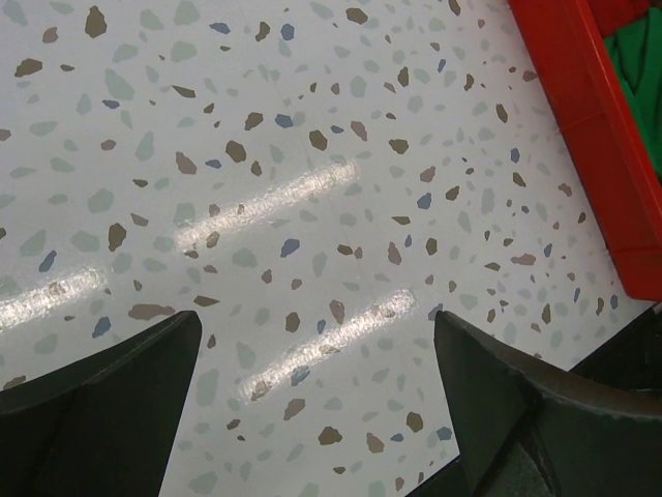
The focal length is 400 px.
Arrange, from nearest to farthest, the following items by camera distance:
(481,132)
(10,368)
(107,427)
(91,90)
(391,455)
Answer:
(107,427) → (10,368) → (91,90) → (391,455) → (481,132)

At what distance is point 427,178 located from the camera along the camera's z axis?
0.378 metres

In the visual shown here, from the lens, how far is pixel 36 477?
67 millimetres

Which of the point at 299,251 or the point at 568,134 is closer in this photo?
the point at 299,251

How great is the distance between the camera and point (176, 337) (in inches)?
4.92

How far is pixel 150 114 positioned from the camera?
1.005 ft

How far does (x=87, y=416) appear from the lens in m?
0.080

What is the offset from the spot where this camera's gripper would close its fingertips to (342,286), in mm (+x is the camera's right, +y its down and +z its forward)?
(13, 5, 193)

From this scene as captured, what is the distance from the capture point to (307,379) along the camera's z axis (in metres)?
0.324

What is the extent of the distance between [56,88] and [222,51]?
125mm

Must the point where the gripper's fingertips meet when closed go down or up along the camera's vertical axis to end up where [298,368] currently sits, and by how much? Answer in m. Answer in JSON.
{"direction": "down", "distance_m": 0.069}

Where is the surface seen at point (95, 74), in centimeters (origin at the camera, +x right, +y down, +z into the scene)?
(-18.0, -13.2, 29.7)

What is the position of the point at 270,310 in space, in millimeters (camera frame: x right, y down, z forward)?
(-53, 46, 321)

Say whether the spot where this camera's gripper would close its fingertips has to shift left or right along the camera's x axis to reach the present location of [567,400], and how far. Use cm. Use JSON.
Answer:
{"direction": "right", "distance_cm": 4.8}

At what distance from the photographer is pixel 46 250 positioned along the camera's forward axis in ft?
0.906

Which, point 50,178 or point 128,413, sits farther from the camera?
point 50,178

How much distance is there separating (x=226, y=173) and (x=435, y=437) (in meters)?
0.289

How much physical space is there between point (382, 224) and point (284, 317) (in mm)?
118

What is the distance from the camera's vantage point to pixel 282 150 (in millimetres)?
337

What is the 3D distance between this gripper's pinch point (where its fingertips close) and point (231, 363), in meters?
0.186

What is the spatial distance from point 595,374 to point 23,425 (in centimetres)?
48.1

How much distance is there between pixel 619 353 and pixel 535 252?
0.479 feet

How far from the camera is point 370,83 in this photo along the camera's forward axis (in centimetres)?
36.9

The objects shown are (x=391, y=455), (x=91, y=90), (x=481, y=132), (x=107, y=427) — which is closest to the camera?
(x=107, y=427)

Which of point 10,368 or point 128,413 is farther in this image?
point 10,368

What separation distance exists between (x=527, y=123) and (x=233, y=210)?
318mm

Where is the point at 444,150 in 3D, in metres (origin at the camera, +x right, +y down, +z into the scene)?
(0.102, -0.097, 0.387)
